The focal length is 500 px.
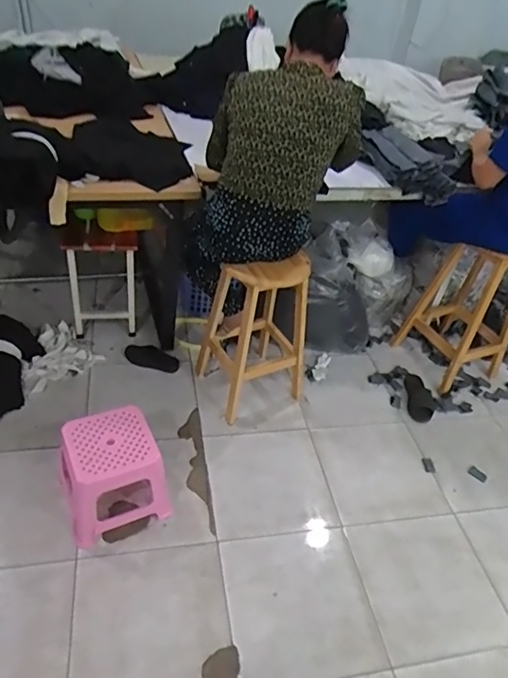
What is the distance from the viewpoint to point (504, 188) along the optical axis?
1.70 metres

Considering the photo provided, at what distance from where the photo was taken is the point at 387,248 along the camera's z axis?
7.085 feet

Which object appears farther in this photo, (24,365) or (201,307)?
(201,307)

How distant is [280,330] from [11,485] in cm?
104.0

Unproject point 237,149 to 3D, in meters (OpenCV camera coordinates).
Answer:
(-0.044, -0.506, 1.348)

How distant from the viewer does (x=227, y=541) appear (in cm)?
150.9

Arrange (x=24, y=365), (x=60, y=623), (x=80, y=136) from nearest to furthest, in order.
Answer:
(x=60, y=623) → (x=80, y=136) → (x=24, y=365)

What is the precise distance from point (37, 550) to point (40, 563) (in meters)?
0.04

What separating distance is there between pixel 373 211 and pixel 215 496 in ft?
4.31

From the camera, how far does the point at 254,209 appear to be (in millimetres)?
1409

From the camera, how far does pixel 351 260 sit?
213.3 centimetres

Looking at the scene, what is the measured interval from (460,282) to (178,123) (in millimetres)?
1365

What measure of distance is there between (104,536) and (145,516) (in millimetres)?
129

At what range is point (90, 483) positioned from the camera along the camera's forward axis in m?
1.32

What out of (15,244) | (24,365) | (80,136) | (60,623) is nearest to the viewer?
(60,623)

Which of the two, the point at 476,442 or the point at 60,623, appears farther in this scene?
the point at 476,442

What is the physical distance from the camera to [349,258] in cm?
213.1

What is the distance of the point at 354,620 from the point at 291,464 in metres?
0.51

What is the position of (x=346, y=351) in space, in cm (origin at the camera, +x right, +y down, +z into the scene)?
(40.0, 5.4, 216.8)

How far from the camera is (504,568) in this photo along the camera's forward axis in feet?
5.08

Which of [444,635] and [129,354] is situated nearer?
[444,635]

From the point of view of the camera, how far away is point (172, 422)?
183.7 cm

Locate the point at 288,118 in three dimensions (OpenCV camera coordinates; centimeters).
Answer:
(9.0, -57.6, 131.9)
